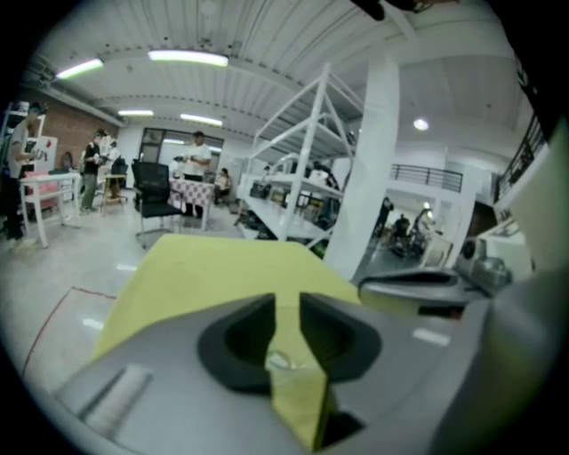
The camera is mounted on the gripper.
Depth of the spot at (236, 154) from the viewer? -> 4642 millimeters.
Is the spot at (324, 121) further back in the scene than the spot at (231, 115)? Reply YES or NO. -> NO.
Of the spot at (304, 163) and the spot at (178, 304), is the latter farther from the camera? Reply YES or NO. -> NO.
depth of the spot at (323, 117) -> 907 millimeters.
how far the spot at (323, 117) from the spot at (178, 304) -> 1383 millimeters.
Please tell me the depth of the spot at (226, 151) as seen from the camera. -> 4473 millimeters.
